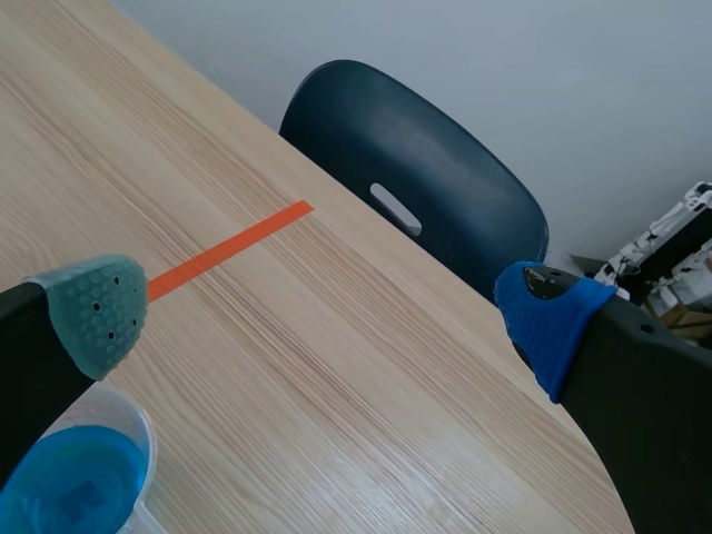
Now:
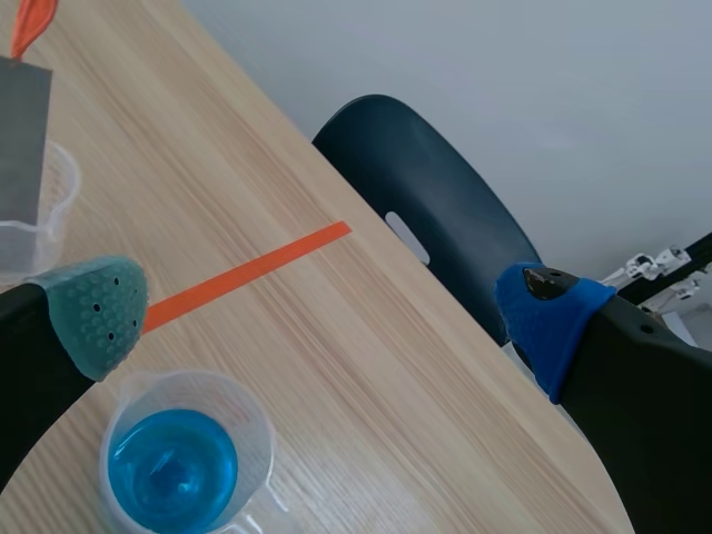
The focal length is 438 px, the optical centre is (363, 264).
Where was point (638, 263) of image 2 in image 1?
[698, 193]
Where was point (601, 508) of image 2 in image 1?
hidden
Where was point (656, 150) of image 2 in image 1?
[698, 60]
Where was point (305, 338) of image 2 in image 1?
[254, 331]
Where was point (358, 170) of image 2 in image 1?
[331, 145]
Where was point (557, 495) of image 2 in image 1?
[577, 473]
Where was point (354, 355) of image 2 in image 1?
[313, 342]
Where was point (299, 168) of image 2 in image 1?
[253, 153]
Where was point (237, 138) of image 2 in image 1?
[182, 134]
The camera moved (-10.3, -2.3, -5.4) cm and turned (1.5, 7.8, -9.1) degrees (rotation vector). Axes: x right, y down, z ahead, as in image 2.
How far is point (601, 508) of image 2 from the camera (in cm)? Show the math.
In image 1: hidden, so can't triangulate
Estimated depth ~ 49.3 cm
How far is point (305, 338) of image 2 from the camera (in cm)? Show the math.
In image 1: (254, 331)
Lens distortion: small
With the camera's turn undone = (254, 331) rotated by (-1.5, -7.8, 9.1) degrees = (177, 322)
Disparity in x = 177 - 305 = -128 px
Pixels from centre = 177 - 363 = -186 px
Depth = (focal length * move right - pixels from centre * move ahead) / disparity = (438 * (-10.3) - (-186) * (-5.4)) / (-128) = (-4511.4 - 1004.4) / (-128) = -5515.8 / (-128) = 43.1 cm
